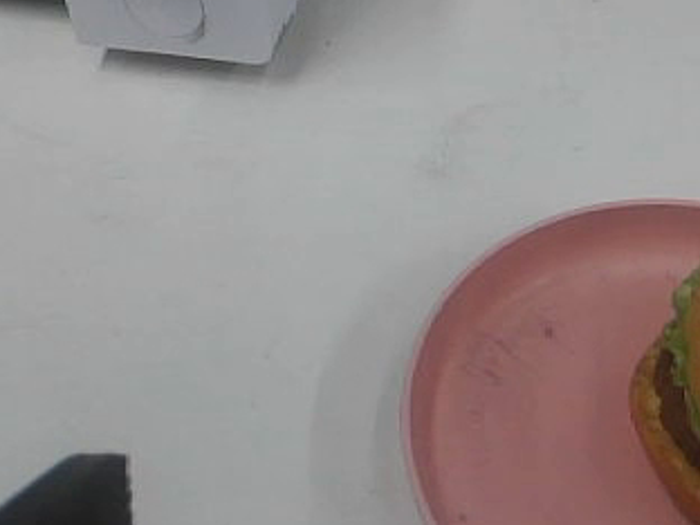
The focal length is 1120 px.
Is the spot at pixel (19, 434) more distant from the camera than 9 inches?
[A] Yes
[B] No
A
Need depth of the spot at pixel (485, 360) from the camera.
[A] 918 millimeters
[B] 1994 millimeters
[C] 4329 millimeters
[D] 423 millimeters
D
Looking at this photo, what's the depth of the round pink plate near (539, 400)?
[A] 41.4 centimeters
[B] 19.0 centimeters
A
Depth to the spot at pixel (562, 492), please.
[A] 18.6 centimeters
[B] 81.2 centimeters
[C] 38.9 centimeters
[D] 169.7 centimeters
C
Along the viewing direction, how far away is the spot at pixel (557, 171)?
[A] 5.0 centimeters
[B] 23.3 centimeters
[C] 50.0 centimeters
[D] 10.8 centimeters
C
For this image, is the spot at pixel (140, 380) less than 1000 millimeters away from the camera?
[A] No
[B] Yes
B
